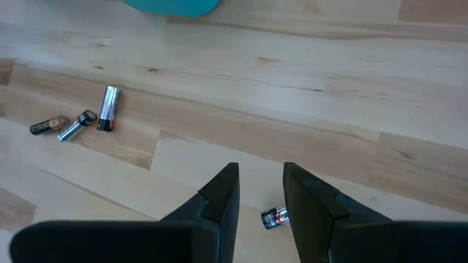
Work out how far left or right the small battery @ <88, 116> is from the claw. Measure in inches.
6.9 inches to the left.
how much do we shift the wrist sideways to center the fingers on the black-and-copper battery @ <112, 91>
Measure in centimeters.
14.4 centimeters to the left.
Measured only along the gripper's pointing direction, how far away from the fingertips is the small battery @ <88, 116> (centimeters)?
Approximately 15.7 centimeters.
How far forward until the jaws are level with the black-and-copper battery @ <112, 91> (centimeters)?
Approximately 16.0 centimeters.
